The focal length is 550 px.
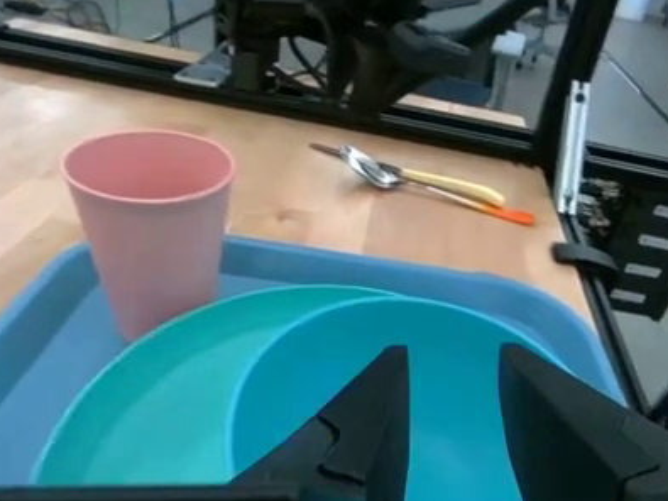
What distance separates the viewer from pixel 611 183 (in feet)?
2.14

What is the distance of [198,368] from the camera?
0.989 feet

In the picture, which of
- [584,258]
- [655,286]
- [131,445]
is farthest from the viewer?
[655,286]

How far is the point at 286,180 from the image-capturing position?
0.54 m

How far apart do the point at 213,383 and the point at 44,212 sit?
24.2cm

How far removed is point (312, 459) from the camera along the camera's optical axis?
6.3 centimetres

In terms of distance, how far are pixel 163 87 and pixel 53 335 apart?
0.42 meters

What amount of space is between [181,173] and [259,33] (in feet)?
1.25

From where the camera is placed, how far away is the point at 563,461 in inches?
2.75

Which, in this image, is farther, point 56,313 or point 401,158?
point 401,158

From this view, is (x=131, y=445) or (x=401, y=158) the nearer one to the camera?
(x=131, y=445)

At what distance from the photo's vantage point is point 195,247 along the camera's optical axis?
11.76 inches

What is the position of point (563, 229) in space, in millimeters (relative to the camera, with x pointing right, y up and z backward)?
(232, 21, -529)

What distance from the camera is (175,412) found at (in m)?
0.28

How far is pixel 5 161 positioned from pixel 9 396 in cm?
28.4

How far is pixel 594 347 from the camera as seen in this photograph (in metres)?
0.34

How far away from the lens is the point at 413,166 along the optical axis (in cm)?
60.0

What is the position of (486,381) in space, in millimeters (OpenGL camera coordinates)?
(73, -63, -253)

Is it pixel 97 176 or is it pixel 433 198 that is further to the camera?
pixel 433 198

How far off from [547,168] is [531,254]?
0.639 ft

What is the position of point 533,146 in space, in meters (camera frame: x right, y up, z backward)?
(0.241, 0.125, -0.639)

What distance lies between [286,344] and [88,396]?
3.85 inches

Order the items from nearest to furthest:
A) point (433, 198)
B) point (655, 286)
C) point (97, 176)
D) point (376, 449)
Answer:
point (376, 449)
point (97, 176)
point (433, 198)
point (655, 286)
